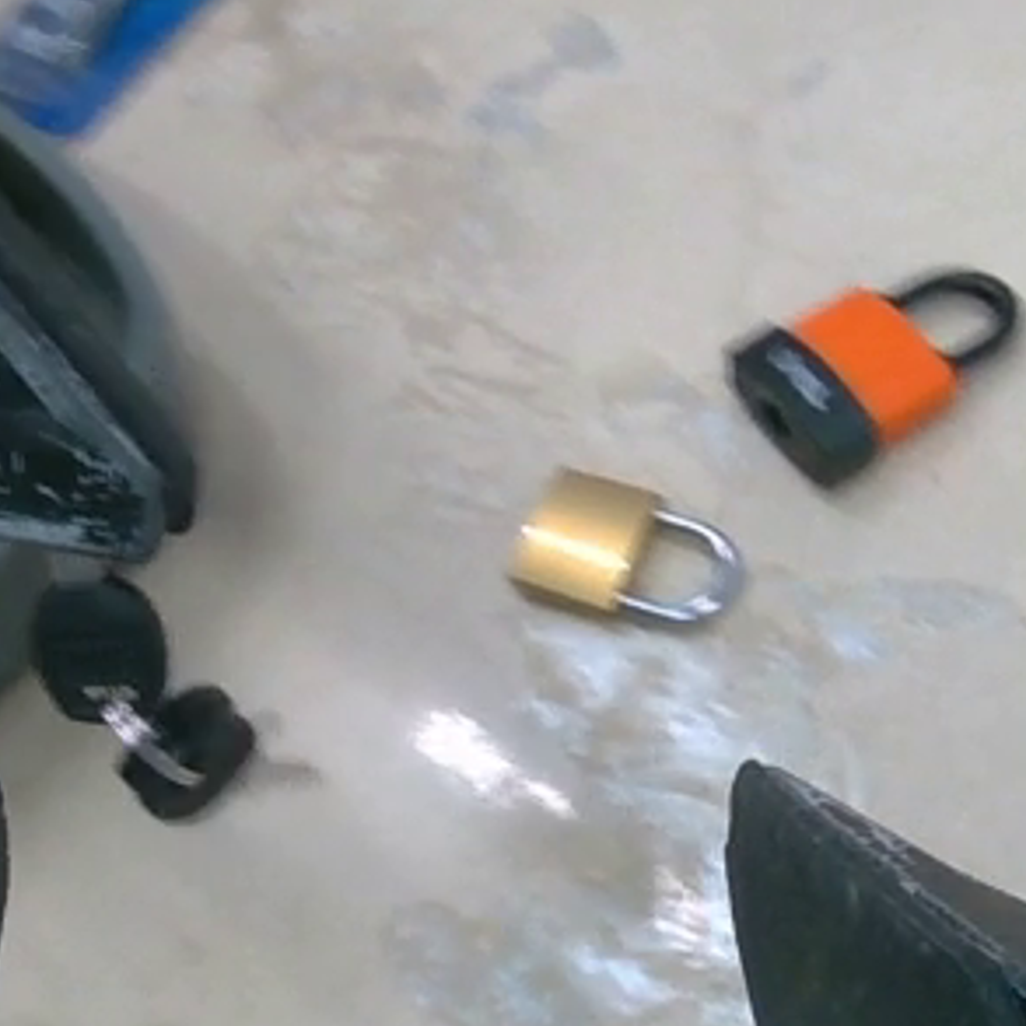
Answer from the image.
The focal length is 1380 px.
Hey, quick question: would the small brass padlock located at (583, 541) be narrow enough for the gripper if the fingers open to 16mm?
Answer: no
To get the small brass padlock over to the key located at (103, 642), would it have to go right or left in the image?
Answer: left
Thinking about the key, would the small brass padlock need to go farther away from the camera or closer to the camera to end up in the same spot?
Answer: closer
